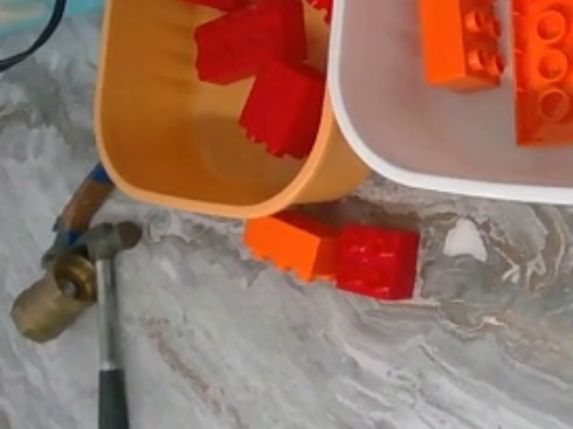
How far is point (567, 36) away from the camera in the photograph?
0.319m

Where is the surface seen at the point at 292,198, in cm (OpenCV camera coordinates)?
(0.3, -0.7, 34.6)

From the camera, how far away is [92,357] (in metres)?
0.541

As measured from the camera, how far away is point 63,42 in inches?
22.79

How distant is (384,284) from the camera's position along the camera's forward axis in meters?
0.368

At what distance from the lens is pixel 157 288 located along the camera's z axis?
501 millimetres

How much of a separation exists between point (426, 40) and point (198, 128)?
17.6cm

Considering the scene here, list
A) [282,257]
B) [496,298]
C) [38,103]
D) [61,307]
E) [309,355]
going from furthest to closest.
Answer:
[38,103] > [61,307] > [309,355] > [282,257] > [496,298]

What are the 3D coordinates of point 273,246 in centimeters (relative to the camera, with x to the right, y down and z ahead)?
(-0.6, 1.5, 39.7)

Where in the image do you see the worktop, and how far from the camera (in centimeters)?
(484, 388), 35.5 centimeters

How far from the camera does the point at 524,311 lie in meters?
0.344

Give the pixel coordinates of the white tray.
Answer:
(567, 186)

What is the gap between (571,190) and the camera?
0.263 meters

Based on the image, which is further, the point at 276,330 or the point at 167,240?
the point at 167,240

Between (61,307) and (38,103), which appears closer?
(61,307)

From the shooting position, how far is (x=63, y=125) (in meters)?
0.575

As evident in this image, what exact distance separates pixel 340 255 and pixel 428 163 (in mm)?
79

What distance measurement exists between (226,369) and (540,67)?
0.241 m

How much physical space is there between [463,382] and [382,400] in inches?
1.79
